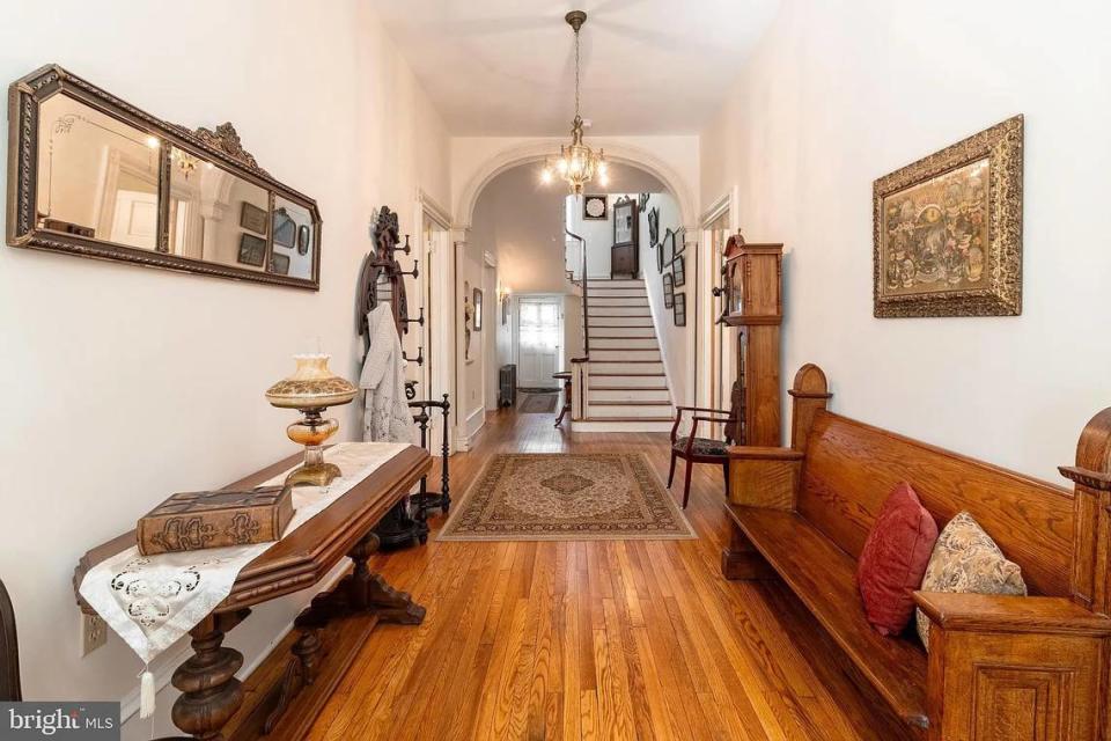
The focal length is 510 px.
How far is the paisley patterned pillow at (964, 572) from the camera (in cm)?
138.4
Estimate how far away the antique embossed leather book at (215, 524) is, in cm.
117.9
